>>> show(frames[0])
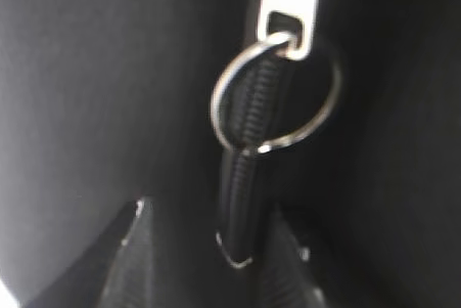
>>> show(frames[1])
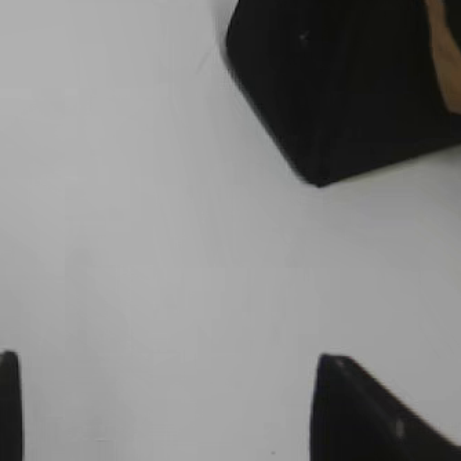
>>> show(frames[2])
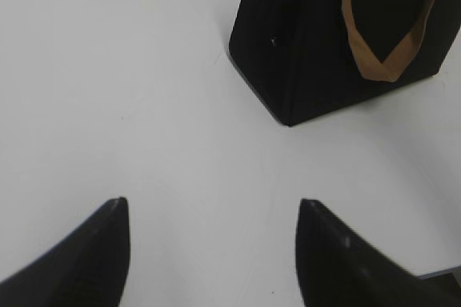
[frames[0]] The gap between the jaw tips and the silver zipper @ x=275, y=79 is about 2 inches.
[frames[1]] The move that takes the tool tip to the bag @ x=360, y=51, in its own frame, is 5 inches right, 1 inch up and 13 inches forward.
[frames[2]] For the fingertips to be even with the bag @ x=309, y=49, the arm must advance 12 inches.
